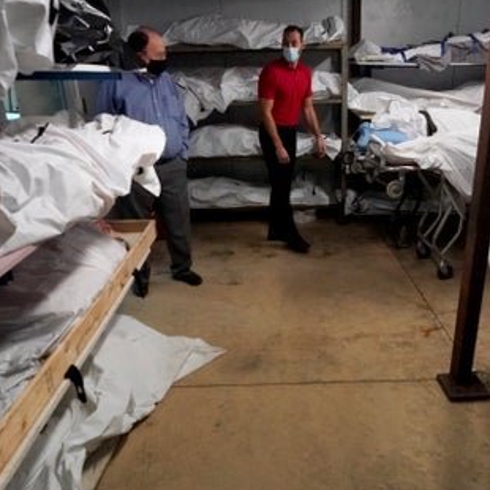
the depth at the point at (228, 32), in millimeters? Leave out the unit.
5237
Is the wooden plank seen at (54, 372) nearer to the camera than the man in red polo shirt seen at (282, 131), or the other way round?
wooden plank
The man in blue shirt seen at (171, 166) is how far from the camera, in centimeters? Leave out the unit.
413.9
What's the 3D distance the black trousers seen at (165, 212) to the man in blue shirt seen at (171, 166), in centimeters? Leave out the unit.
32.5
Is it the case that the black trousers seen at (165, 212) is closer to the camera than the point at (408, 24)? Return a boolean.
True
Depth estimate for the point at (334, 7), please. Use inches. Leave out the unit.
233.2
